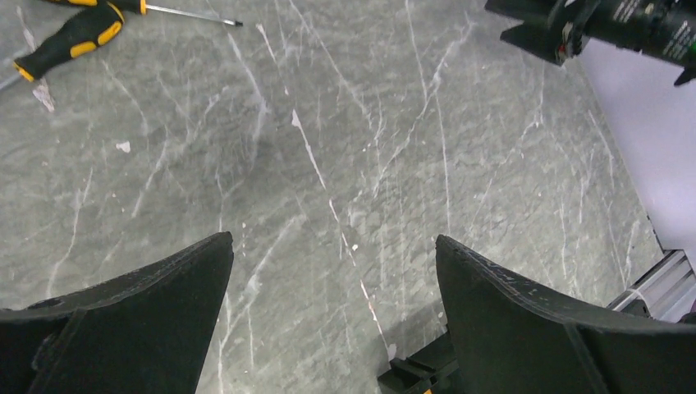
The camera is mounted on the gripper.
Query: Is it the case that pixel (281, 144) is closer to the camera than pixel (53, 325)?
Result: no
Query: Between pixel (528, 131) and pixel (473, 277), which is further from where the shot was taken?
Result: The more distant is pixel (528, 131).
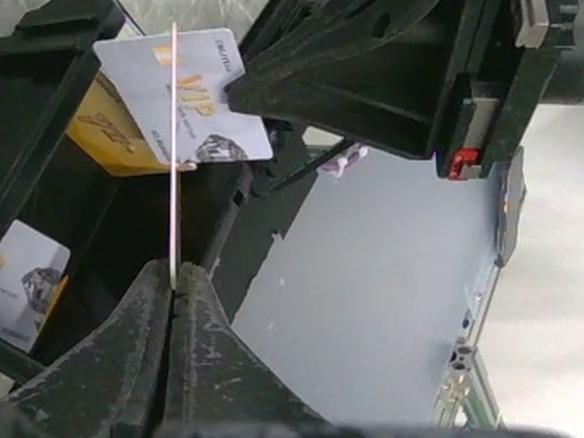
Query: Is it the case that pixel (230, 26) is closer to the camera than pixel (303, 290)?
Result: yes
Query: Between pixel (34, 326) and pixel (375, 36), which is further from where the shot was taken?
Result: The more distant is pixel (34, 326).
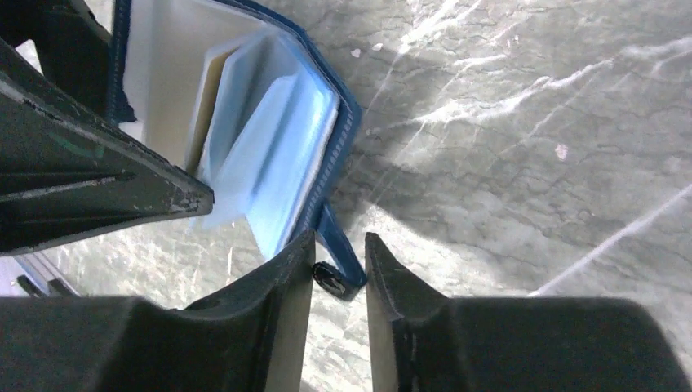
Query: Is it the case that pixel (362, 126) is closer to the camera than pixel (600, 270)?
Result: no
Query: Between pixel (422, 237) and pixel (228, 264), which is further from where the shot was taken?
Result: The more distant is pixel (228, 264).
